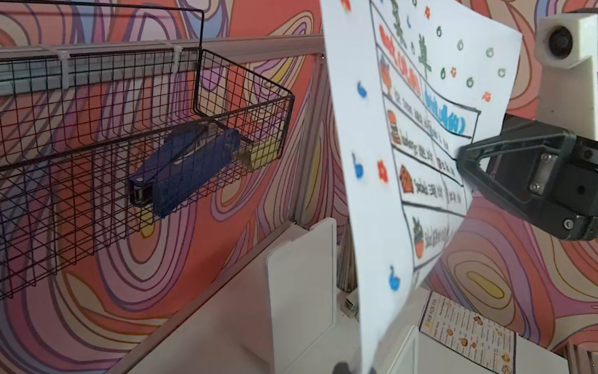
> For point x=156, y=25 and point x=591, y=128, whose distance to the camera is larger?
point x=156, y=25
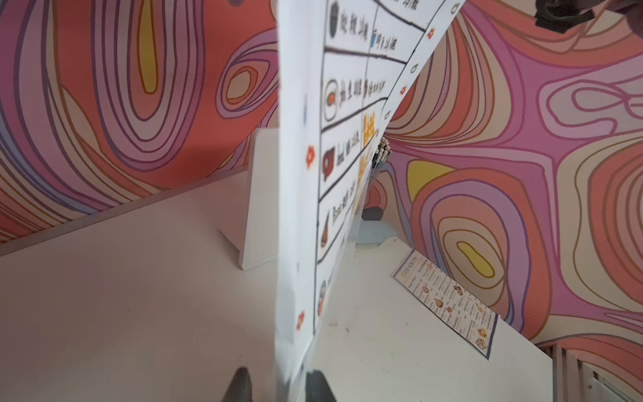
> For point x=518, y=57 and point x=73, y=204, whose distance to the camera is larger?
point x=518, y=57
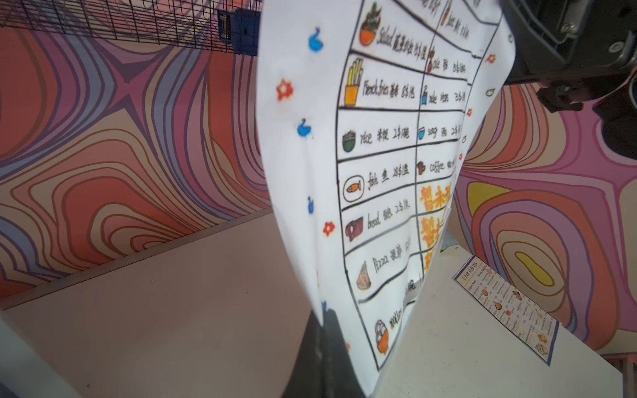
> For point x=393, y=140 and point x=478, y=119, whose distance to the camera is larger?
point x=478, y=119
